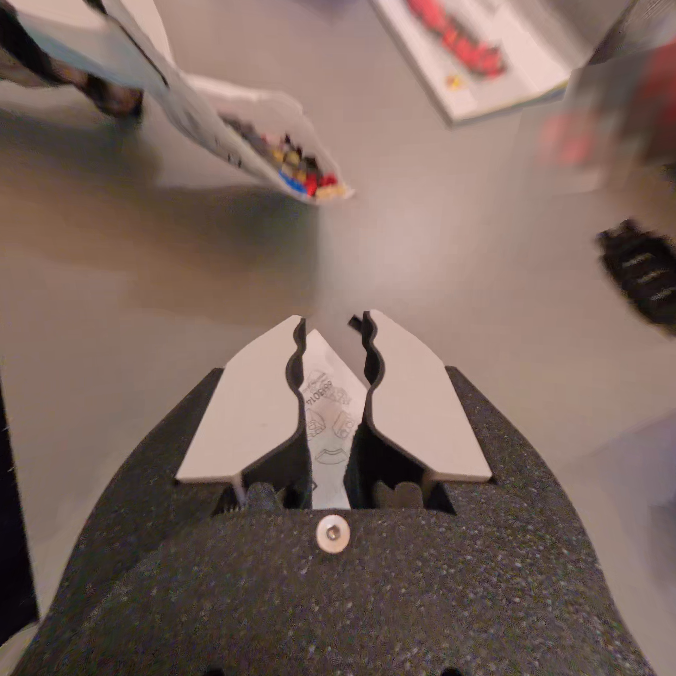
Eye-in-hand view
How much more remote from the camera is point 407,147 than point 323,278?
roughly 3.5 cm
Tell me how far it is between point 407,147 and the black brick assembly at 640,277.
roughly 21.2 cm
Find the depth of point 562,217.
roughly 23.8 cm
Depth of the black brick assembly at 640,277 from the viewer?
roughly 22.1 cm
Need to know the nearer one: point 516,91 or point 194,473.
point 194,473
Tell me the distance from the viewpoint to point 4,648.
roughly 23.6 cm
